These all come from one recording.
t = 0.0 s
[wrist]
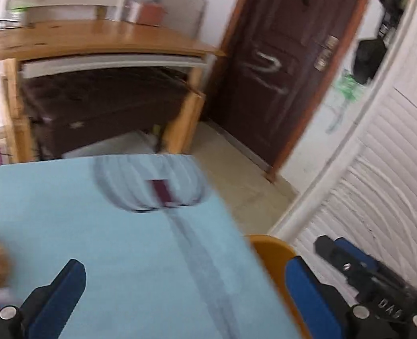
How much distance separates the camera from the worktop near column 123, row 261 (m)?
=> 0.194 m
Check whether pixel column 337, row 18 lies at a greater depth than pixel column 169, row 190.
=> yes
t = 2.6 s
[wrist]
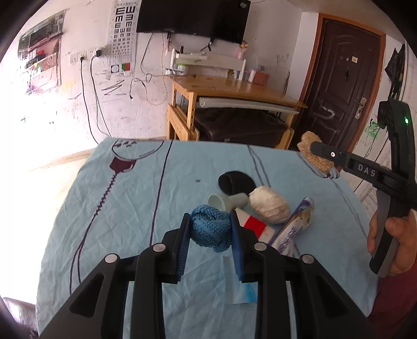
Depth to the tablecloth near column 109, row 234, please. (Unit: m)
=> 0.146 m
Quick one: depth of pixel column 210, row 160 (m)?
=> 0.271 m
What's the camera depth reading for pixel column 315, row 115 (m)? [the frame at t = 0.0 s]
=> 1.468 m
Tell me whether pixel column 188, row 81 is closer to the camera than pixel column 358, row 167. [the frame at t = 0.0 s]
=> no
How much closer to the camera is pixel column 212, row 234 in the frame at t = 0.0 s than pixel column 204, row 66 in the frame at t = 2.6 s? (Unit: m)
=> 0.976 m
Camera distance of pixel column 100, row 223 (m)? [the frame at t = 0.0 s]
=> 0.213 m
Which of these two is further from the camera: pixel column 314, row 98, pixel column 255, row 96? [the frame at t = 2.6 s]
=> pixel column 314, row 98
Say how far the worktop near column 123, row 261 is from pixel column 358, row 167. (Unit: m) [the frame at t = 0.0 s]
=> 0.531 m
